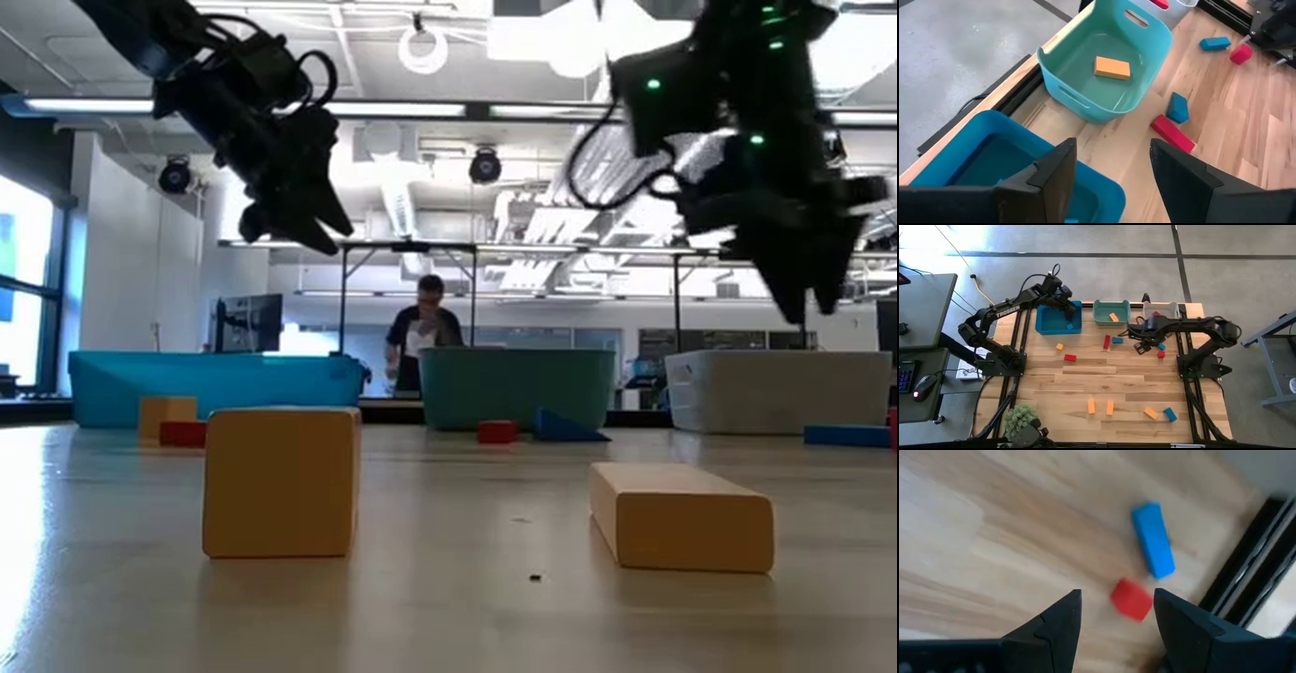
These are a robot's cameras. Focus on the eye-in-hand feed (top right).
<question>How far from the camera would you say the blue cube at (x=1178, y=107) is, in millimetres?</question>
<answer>Roughly 344 millimetres.</answer>
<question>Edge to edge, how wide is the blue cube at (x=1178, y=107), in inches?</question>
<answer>Around 1.4 inches, I'd say.</answer>
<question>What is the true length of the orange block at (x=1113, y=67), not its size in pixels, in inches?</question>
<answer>Probably 2.5 inches.</answer>
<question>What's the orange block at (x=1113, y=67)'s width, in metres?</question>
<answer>My estimate is 0.032 metres.</answer>
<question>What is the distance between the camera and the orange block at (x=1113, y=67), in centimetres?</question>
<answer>The orange block at (x=1113, y=67) sits about 34.4 centimetres away.</answer>
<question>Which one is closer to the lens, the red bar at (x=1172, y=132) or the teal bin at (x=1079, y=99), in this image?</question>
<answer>The teal bin.</answer>
